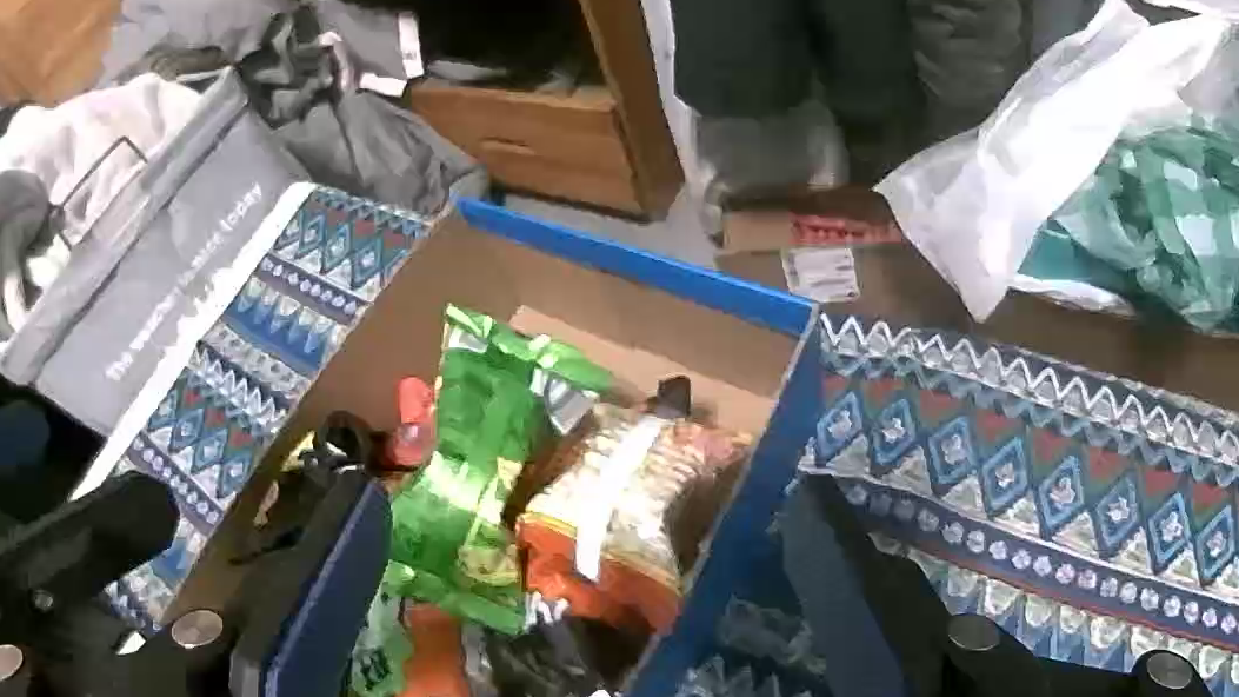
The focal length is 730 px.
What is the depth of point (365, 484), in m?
0.11
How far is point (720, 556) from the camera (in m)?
0.28
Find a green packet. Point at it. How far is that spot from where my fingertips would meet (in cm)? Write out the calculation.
Where the fingertips would meet: at (595, 504), depth ≈ 12.9 cm
Green packet: at (511, 389), depth ≈ 29.9 cm
Ahead = object depth - fingertip depth = 29.9 - 12.9 = 17.0 cm
Right of the fingertips ≈ -3.3 cm
Down from the fingertips ≈ -0.1 cm
Distance = √(ahead² + right² + down²) = √(17.0² + (-3.3)² + (-0.1)²) = 17.3 cm
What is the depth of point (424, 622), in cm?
29.2
